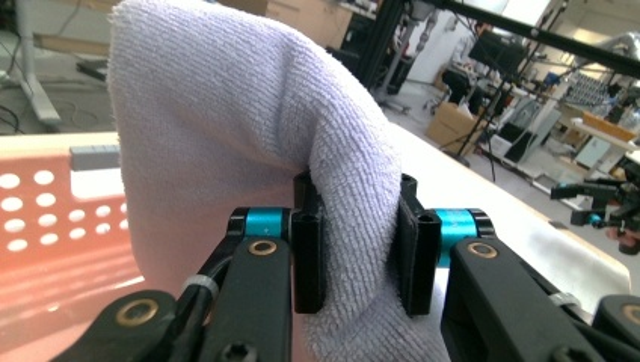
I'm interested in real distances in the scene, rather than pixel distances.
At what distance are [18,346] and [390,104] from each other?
376.9 cm

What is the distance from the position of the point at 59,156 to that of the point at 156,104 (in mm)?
149

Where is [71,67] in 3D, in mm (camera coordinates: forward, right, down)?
(1879, -1434, -654)

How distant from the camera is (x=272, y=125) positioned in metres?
0.09

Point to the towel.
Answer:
(249, 151)

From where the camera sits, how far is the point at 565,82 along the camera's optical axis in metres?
3.21

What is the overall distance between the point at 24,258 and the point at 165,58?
0.21 metres

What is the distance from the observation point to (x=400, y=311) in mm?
80

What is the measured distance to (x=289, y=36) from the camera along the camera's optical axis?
8.8cm

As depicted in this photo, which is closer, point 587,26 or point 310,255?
point 310,255

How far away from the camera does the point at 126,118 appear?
0.10 m

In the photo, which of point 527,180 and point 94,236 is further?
point 527,180

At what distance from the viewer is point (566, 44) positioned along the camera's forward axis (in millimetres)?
1043

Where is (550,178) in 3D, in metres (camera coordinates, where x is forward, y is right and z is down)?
(3.393, 2.419, -0.011)

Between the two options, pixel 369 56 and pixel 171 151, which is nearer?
pixel 171 151

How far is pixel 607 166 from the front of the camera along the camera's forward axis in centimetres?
288.8

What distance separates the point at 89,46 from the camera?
80.55 inches

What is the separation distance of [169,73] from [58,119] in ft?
5.38
